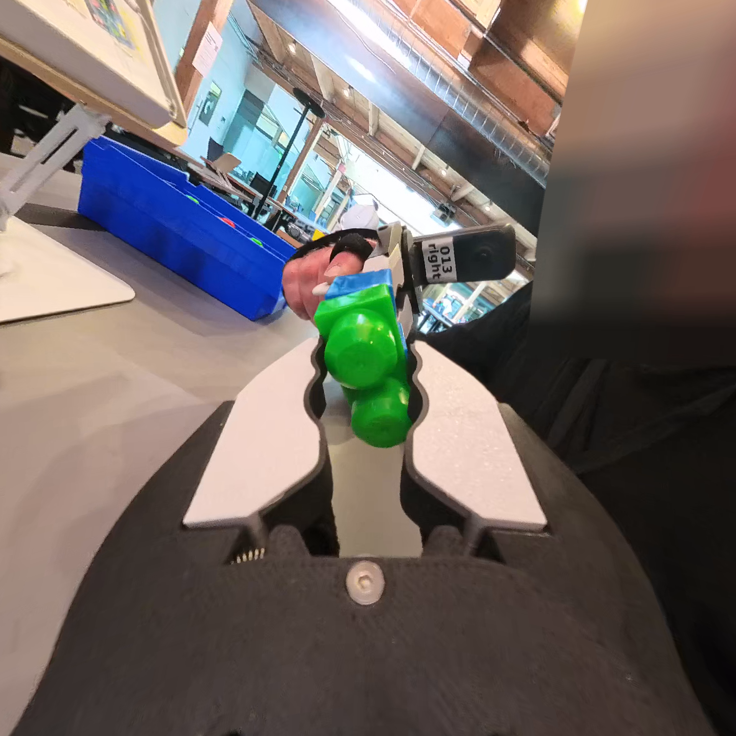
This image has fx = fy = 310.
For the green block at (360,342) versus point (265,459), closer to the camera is point (265,459).
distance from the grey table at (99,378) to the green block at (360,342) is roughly 21.5 cm
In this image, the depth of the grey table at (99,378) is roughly 21.7 cm.
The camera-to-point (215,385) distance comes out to 28.6 cm.
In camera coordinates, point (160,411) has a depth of 22.5 cm.
